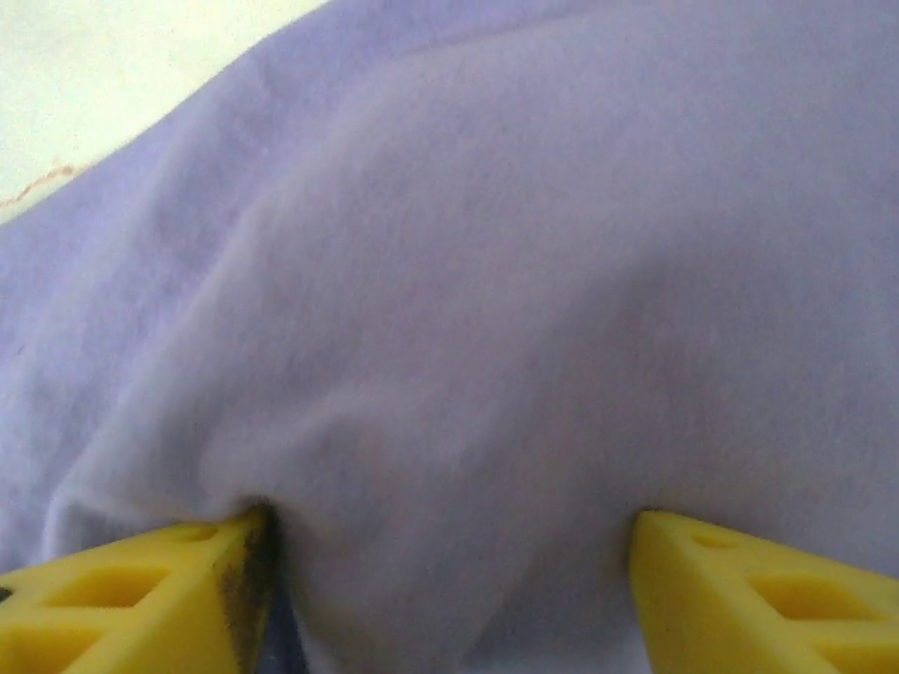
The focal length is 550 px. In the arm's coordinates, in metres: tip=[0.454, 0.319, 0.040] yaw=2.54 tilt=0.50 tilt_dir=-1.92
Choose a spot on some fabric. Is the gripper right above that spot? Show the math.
Fabric: pixel (464, 353)
Going straight down, the gripper lands at: (454, 534)
Error right in the picture ~ 0.003 m
Error up in the picture ~ 0.031 m
Picture right, in the arm's axes = (cos(yaw), sin(yaw)) = (cos(2.54), sin(2.54)) = (-0.824, 0.566)
Picture up, in the arm's axes = (-sin(yaw), cos(yaw)) = (-0.566, -0.824)
Move = error right * picture right + error up * picture up = 0.003 * (-0.824, 0.566) + 0.031 * (-0.566, -0.824) = (-0.020, -0.024) m
New position = tip + move = (0.454, 0.319) + (-0.020, -0.024) = (0.434, 0.295) m
Distance to move = sqrt((-0.020)**2 + (-0.024)**2) = 0.031 m
Lined up (within 0.02 m)? 0.031 >= 0.02, so no
